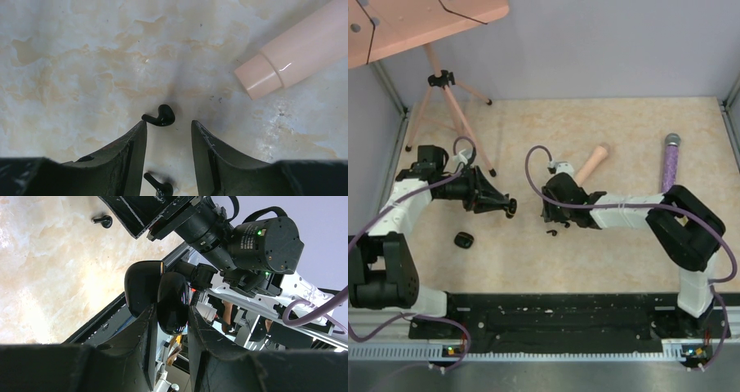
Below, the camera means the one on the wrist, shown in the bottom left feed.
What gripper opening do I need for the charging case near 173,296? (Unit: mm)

It measures about 21mm.

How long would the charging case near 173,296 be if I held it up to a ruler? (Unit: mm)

Somewhere around 43mm.

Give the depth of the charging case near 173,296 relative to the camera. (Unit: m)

Maybe 0.128m.

